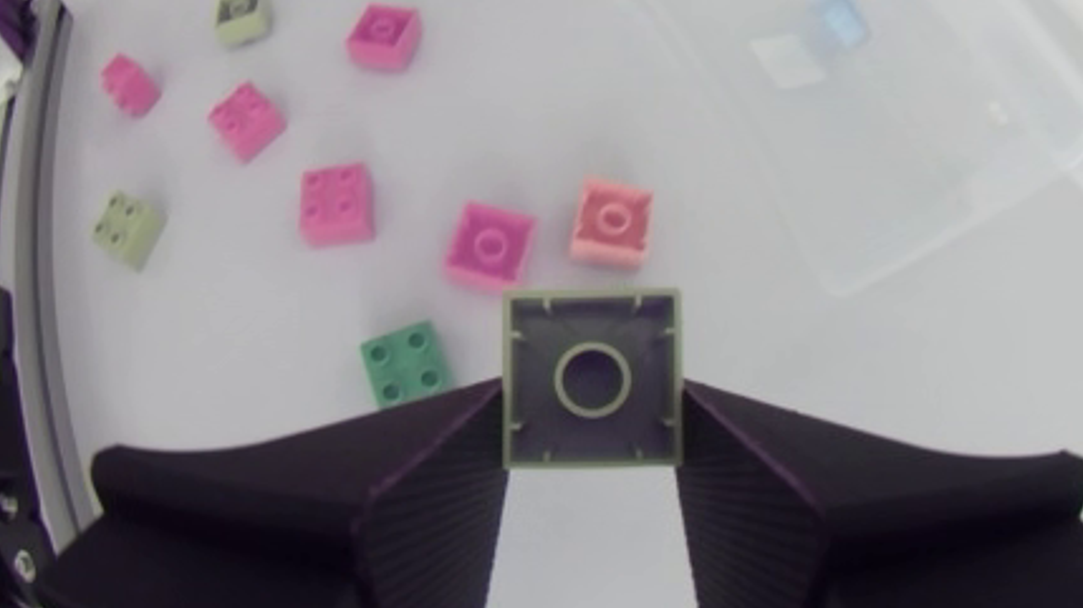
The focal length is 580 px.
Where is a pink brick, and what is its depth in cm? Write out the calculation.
Position in the image: (491, 240)
Edges: (453, 239), (526, 258)
Span in pixels = √((526 - 453)² + (258 - 239)²) = 75 px
Real span ≈ 3.2 cm
Depth = focal length × real span / span in pixels = 580 × 3.2 / 75 = 24.7 cm
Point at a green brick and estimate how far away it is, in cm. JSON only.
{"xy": [402, 356], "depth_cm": 21.0}
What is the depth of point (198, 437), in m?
0.20
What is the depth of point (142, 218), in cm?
22.0
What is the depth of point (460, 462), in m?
0.07
